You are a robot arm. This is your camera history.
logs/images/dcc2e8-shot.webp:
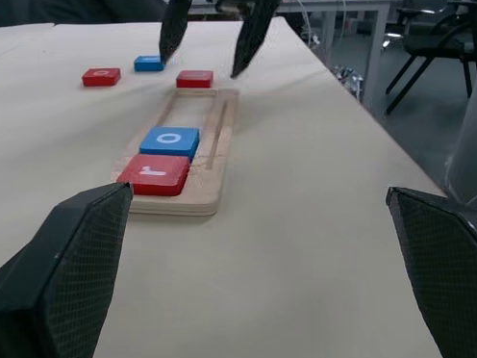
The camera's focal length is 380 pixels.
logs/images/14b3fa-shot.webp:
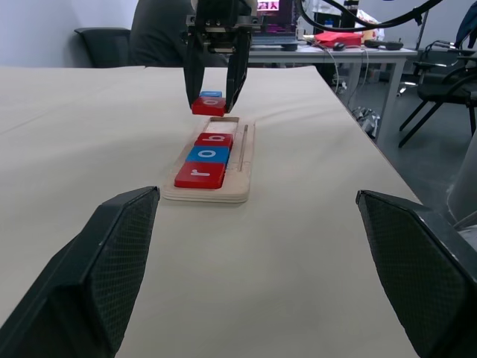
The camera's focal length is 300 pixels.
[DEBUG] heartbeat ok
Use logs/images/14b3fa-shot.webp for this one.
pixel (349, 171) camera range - 0.238 m
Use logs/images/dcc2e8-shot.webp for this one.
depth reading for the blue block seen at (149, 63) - 0.382 m
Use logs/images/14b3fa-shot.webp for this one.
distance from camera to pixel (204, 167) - 0.218 m
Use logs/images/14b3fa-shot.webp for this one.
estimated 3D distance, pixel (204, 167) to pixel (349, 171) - 0.117 m
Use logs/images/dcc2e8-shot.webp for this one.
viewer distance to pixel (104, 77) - 0.344 m
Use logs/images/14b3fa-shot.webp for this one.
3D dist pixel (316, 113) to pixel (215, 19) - 0.177 m
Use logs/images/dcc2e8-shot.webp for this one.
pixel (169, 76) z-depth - 0.372 m
